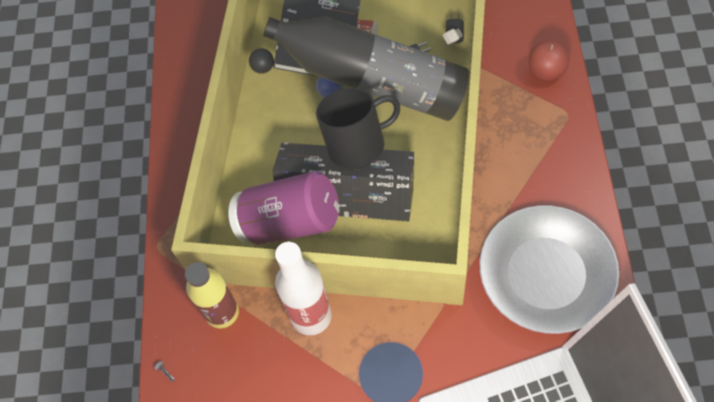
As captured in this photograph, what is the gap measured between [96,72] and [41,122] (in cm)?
19.3

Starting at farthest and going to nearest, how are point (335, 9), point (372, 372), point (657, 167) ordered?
point (657, 167) > point (335, 9) > point (372, 372)

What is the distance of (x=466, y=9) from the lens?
145.8 cm

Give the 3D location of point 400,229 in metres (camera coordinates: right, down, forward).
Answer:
(0.065, 0.042, 1.288)

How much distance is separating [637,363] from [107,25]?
180.2cm

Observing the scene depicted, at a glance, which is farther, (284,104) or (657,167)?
(657,167)

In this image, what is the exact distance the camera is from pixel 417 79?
1.28 meters

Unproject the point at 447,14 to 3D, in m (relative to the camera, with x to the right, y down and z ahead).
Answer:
(0.153, -0.316, 1.457)

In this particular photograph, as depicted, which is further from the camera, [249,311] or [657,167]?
[657,167]

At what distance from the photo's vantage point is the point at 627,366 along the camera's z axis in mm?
1051

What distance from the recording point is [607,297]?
120.0cm

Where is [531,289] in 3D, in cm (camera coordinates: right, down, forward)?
(25.0, 12.6, 123.1)

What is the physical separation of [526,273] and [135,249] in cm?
111.8

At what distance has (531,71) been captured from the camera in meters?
1.37

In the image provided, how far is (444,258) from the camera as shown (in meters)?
1.26

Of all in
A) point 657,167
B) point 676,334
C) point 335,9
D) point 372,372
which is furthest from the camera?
point 657,167

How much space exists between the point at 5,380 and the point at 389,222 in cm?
111.5

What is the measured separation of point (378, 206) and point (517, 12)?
45.2 cm

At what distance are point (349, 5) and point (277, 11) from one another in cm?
17.7

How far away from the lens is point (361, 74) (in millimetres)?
1270

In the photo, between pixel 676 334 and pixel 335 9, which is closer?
pixel 335 9

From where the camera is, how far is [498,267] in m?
1.24

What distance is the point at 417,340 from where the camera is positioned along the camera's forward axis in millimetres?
1212
